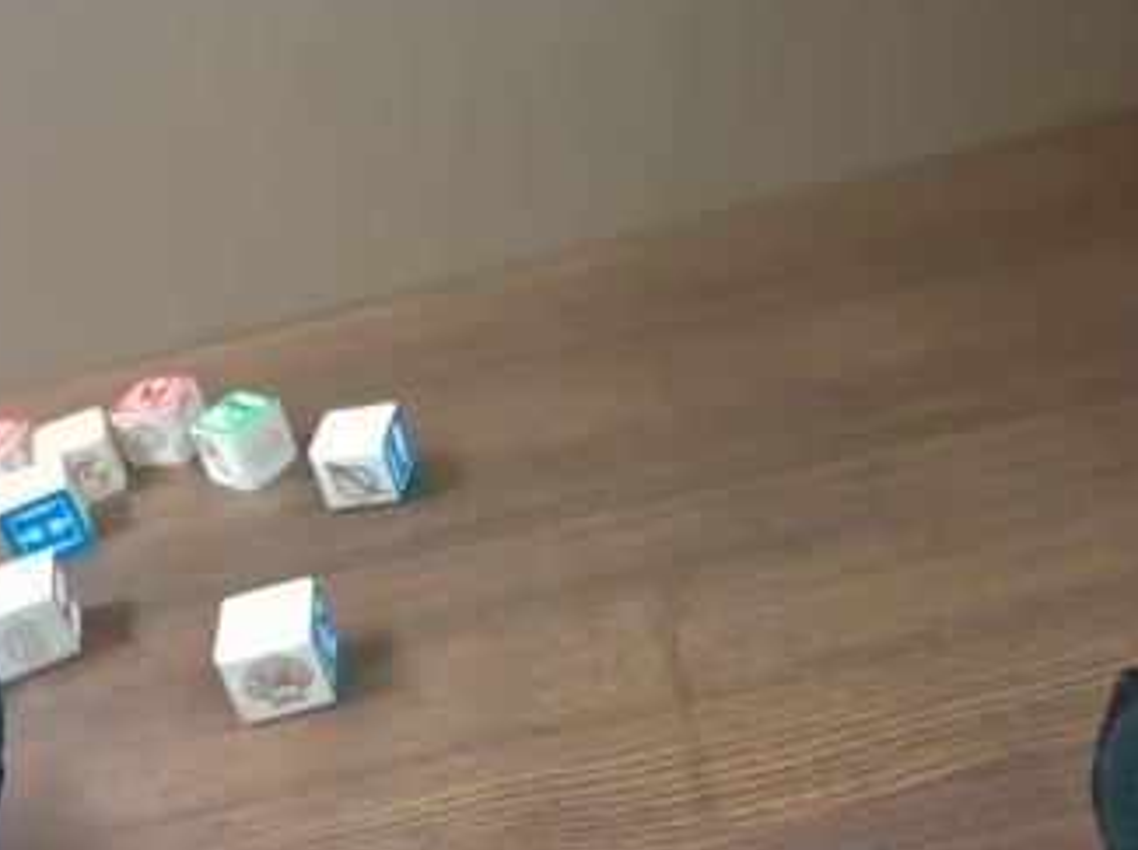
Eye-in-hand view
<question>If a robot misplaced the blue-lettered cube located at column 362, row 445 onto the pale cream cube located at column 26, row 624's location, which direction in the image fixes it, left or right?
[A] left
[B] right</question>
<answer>[B] right</answer>
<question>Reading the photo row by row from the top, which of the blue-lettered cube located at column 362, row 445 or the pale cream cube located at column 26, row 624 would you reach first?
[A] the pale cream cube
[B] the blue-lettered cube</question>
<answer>[B] the blue-lettered cube</answer>
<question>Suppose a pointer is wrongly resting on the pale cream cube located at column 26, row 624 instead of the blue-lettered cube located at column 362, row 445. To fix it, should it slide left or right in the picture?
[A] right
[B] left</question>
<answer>[A] right</answer>
